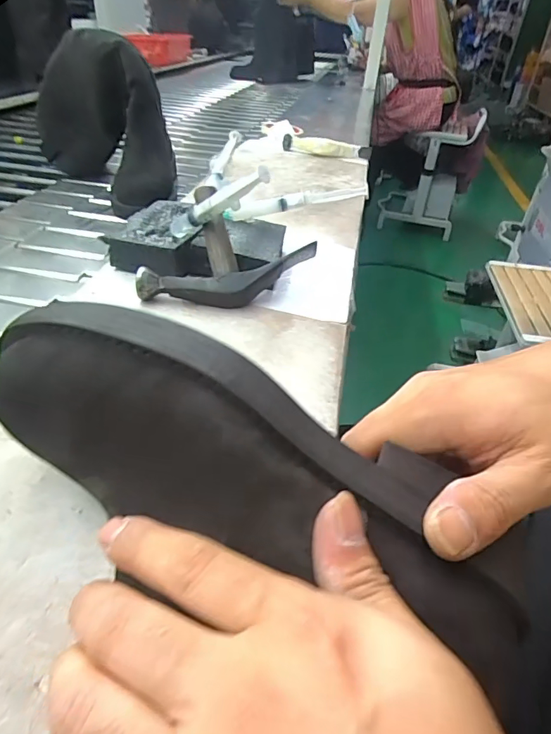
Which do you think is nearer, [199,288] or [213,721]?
[213,721]

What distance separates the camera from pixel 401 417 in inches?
8.17

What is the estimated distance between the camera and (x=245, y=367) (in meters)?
0.200

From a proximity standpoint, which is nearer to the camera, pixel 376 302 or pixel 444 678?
pixel 444 678

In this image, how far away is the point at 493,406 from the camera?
192 mm

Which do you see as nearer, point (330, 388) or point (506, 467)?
point (506, 467)

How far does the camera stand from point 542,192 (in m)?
1.685

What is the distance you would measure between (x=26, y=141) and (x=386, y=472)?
1218mm

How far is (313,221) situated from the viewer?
0.586m

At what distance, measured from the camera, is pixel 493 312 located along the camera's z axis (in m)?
1.944

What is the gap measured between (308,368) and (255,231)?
200mm

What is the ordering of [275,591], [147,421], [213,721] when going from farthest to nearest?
[147,421]
[275,591]
[213,721]

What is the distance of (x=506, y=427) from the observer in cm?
18.8

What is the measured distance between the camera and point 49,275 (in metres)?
0.560

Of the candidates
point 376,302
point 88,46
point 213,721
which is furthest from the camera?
point 376,302

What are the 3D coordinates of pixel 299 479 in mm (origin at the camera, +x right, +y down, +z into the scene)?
(10, 45, 181)

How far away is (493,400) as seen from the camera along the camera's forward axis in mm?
194

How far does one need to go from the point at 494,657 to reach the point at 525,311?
3.399 feet

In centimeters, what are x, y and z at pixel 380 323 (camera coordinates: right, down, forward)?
(44.5, -18.4, 193.4)

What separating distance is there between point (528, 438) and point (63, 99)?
917 mm

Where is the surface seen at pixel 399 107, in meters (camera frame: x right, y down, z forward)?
(0.593, -1.242, 2.181)

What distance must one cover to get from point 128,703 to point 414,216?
8.773 ft

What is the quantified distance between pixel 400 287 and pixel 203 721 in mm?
2062
